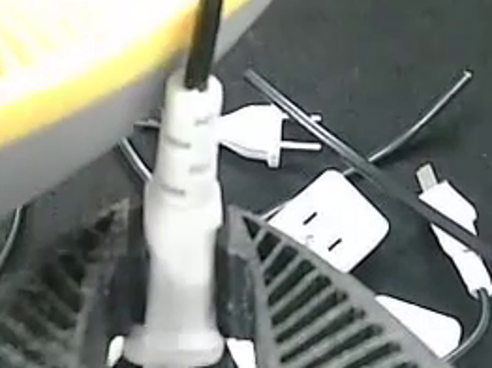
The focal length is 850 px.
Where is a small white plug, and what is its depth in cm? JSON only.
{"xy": [252, 130], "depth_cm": 31.8}
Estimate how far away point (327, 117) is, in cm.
32.4
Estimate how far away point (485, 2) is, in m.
0.35
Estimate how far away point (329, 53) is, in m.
0.34
